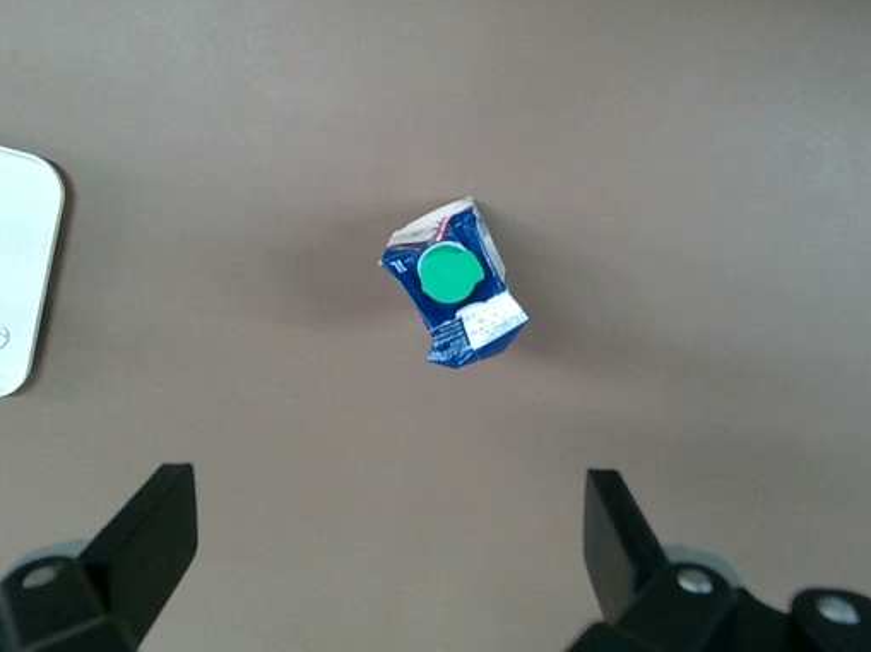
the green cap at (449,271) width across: 3 centimetres.
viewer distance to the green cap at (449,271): 38 centimetres.
